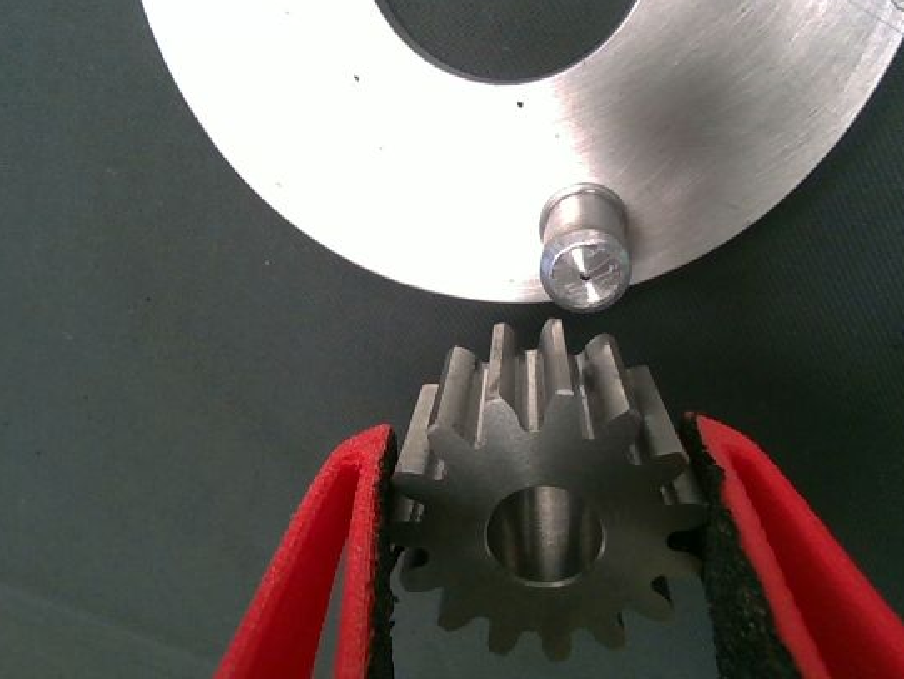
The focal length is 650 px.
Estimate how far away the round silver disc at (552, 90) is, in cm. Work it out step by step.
True span ≈ 12.4 cm
Edge pixels: (182, 90), (871, 90)
Apparent span = 871 − 182 = 689 px
Depth = focal length × true span / apparent span = 650 × 12.4 / 689 = 11.7 cm
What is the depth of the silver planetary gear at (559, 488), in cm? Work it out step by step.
True span ≈ 3.9 cm
Edge pixels: (394, 483), (699, 494)
Apparent span = √((699 − 394)² + (494 − 483)²) = 305 px
Depth = focal length × true span / apparent span = 650 × 3.9 / 305 = 8.3 cm
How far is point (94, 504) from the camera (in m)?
0.17
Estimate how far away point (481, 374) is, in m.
0.10
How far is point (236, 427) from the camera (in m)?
0.16
